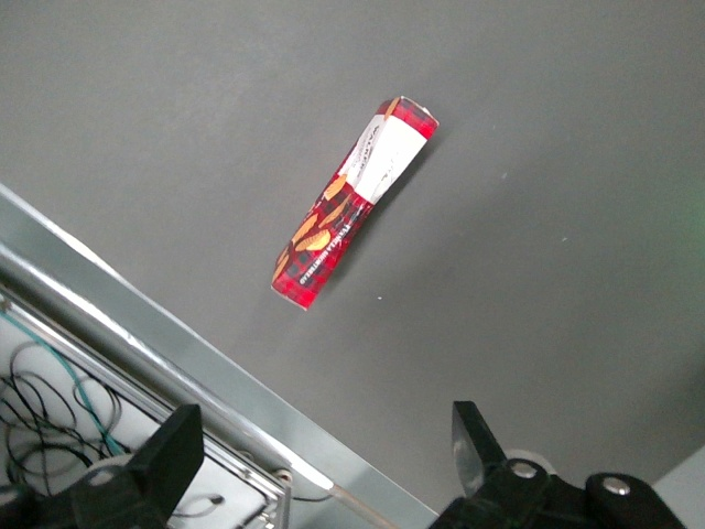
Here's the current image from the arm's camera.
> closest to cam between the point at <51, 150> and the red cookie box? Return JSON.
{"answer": "red cookie box"}
